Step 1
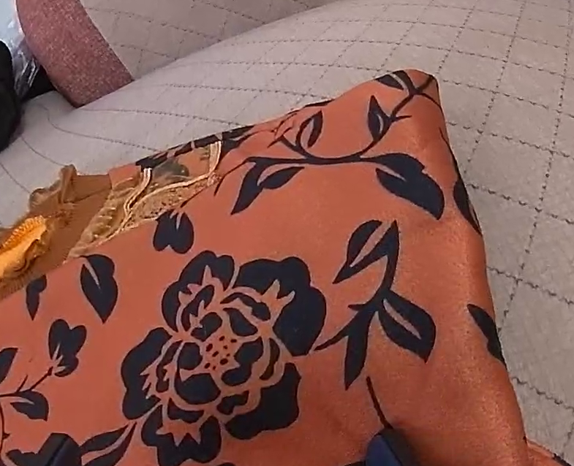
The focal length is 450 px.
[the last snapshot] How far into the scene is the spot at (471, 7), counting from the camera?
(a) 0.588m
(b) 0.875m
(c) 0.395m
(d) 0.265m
d
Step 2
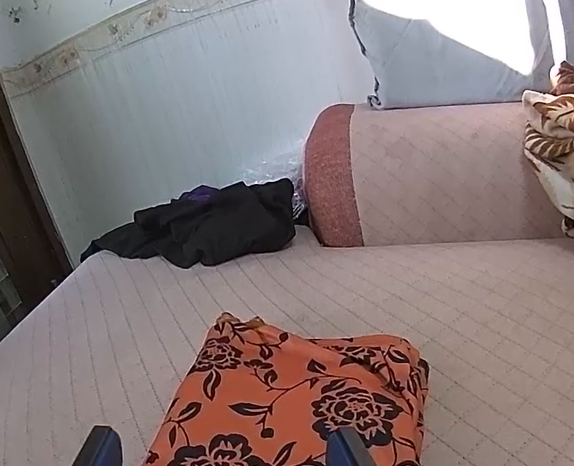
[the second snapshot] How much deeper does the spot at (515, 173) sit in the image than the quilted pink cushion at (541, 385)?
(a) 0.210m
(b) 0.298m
b
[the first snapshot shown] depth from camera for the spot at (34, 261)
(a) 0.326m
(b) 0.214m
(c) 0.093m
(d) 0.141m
b
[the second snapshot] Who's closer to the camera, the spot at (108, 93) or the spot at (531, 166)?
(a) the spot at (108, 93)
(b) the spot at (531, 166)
b
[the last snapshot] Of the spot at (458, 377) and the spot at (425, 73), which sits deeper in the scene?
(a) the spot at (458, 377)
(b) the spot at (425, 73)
b
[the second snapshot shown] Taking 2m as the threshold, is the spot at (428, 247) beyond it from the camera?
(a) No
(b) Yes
a
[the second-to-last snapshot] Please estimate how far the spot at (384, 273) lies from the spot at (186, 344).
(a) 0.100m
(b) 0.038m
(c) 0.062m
c
